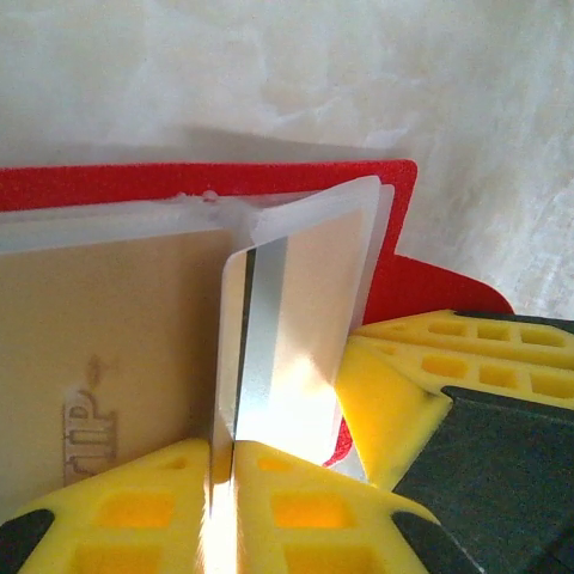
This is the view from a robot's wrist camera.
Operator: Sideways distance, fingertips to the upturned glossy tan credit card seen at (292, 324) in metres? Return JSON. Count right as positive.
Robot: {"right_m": 0.016}
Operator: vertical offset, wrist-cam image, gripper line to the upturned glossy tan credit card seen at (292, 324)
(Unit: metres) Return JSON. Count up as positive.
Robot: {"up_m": 0.019}
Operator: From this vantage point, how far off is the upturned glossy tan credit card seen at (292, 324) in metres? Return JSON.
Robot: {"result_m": 0.105}
